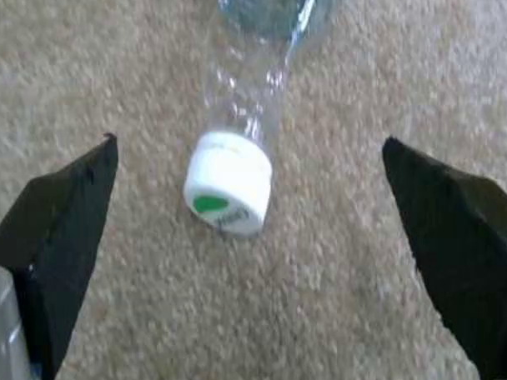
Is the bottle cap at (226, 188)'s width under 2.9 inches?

yep

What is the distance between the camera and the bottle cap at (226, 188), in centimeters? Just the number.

14.1

